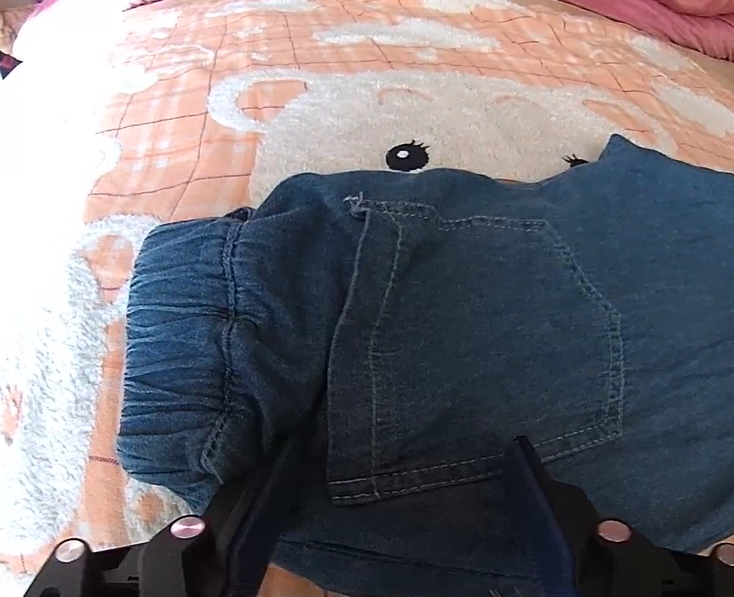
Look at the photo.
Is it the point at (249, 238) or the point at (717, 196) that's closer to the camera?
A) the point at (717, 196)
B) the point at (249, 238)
B

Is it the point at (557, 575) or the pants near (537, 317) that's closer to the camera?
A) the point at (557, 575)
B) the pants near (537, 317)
A

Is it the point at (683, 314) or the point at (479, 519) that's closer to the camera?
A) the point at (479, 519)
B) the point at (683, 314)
A

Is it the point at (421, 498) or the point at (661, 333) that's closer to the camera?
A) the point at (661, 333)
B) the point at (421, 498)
B

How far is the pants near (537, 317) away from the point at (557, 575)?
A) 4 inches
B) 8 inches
A

